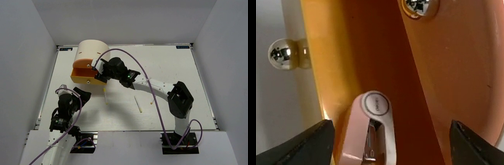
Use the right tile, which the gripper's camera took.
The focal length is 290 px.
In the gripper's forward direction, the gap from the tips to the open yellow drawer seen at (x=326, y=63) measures 9.7 cm.
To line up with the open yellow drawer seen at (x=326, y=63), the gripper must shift left.
